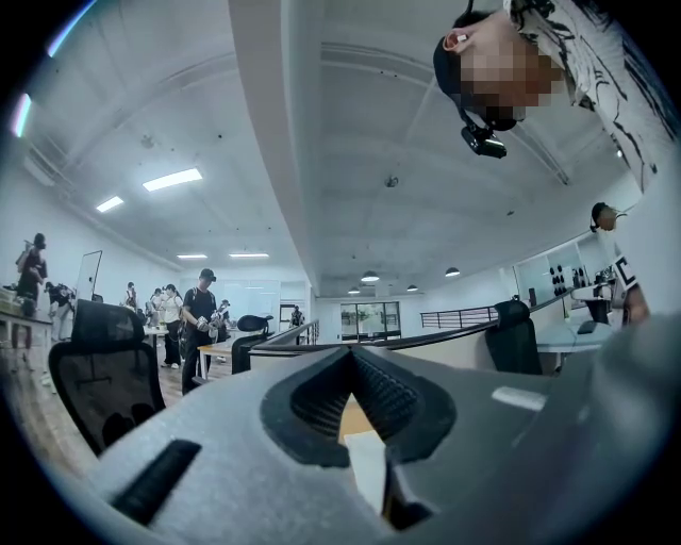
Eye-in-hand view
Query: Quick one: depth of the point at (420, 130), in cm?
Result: The point at (420, 130) sits about 184 cm away.
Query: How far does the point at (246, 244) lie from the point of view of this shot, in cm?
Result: Its depth is about 472 cm.
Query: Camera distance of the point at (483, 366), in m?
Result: Maybe 0.77 m.
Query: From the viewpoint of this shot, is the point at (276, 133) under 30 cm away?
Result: Nope
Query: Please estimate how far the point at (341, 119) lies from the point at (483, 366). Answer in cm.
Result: The distance is about 303 cm.
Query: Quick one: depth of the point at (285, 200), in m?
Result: I'd estimate 1.32 m.
